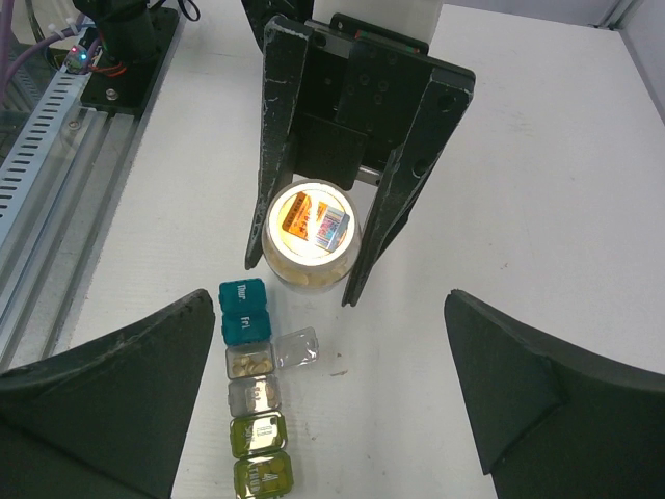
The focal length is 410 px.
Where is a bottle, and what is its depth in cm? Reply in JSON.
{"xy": [310, 234], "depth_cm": 16.9}
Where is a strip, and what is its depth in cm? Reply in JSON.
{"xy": [251, 400], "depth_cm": 31.6}
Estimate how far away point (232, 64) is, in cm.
52.7
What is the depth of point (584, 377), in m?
0.072
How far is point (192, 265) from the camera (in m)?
0.387
